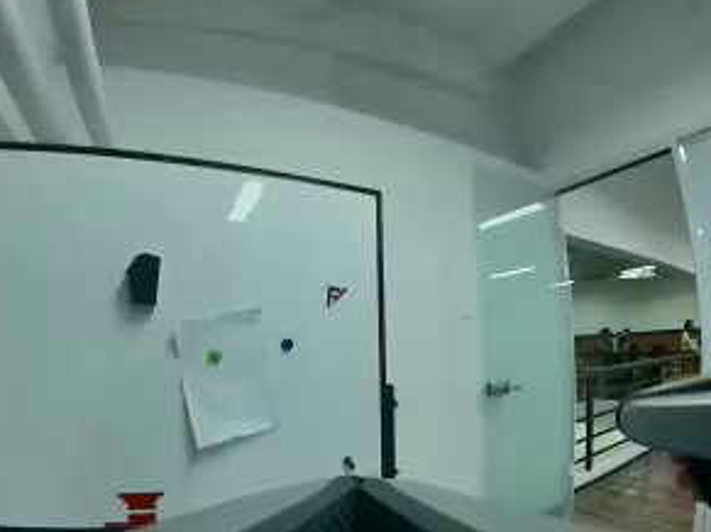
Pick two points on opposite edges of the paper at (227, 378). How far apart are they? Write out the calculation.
True size: about 19.7 cm
Edges: (184, 386), (266, 372)
Apparent size = sqrt((266 - 184)^2 + (386 - 372)^2) = 83 px
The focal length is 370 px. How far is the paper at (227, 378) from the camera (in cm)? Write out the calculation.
Distance = focal length * true size / apparent size = 370 * 19.7 / 83 = 87.8 cm
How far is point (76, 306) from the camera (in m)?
0.70
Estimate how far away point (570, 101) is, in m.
2.44
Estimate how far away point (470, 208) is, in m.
2.24
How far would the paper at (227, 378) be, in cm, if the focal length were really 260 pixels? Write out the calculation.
Distance = focal length * true size / apparent size = 260 * 19.7 / 83 = 61.7 cm
